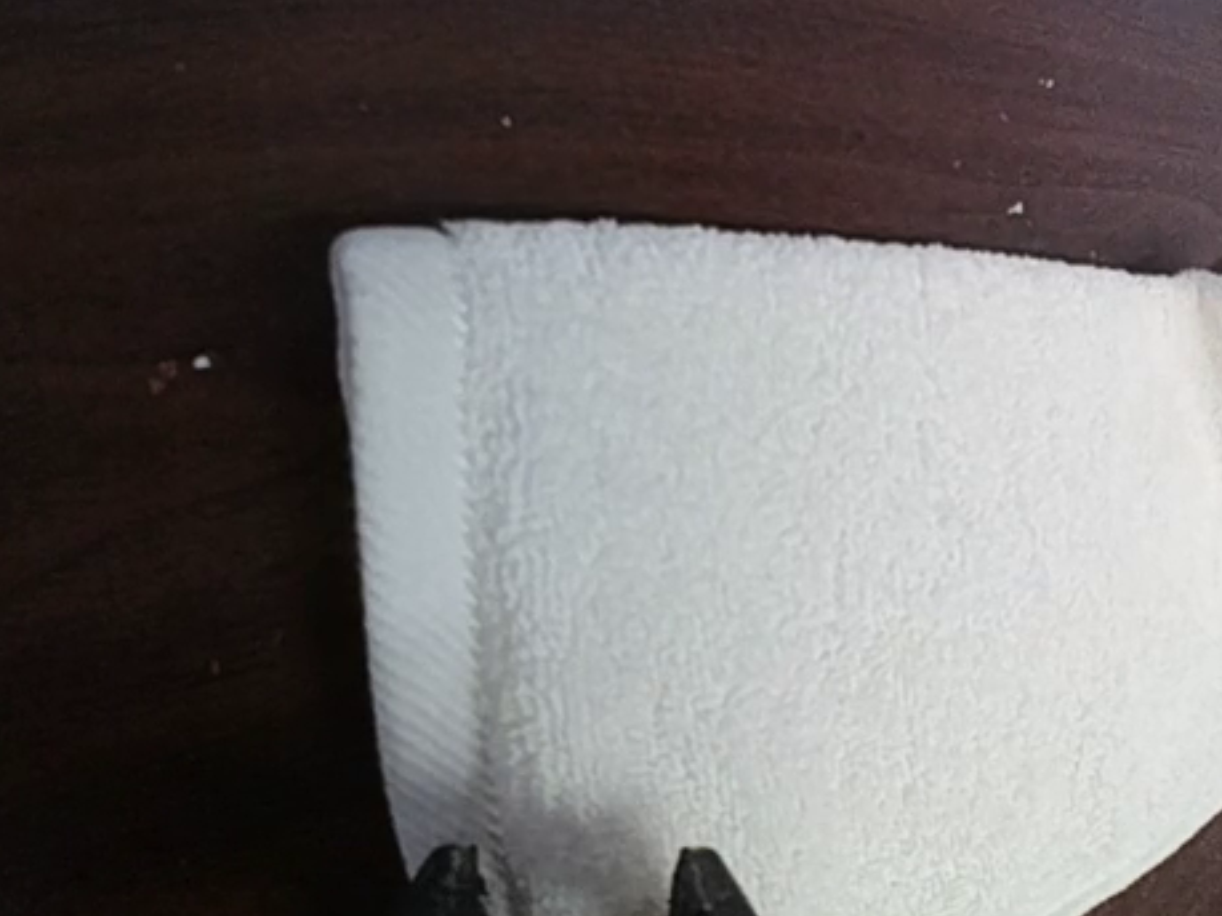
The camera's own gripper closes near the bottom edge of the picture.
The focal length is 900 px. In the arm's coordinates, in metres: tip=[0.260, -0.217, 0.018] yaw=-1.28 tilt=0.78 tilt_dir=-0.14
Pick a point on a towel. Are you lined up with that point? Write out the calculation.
Towel: pixel (909, 579)
Going straight down, the gripper lands at: (545, 873)
Gap right in the image ≈ 0.059 m
Gap up in the image ≈ 0.039 m
Image right, in the arm's axes = (cos(yaw), sin(yaw)) = (cos(-1.28), sin(-1.28)) = (0.287, -0.958)
Image up, in the arm's axes = (-sin(yaw), cos(yaw)) = (0.958, 0.287)
Move = gap right · image right + gap up · image up = 0.059 · (0.287, -0.958) + 0.039 · (0.958, 0.287) = (0.054, -0.045) m
Target = tip + move = (0.260, -0.217) + (0.054, -0.045) = (0.314, -0.262) m
Length of the move = √(0.054² + (-0.045)²) = 0.070 m
Lined up (within 0.02 m)? 0.070 ≥ 0.02, so no
